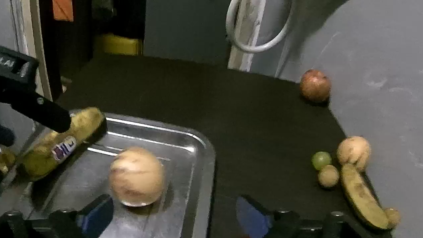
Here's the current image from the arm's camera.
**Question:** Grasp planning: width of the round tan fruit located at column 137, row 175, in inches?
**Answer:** About 1.9 inches

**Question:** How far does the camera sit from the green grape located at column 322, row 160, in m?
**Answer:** About 0.278 metres

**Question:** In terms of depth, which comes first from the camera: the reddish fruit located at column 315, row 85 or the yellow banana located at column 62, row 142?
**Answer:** The yellow banana

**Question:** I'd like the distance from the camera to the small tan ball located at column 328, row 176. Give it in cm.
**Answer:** About 25.4 centimetres

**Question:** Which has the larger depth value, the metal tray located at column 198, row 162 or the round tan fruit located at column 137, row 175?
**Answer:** The metal tray

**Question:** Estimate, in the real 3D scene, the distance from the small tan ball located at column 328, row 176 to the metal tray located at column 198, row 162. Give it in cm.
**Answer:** About 16.0 centimetres

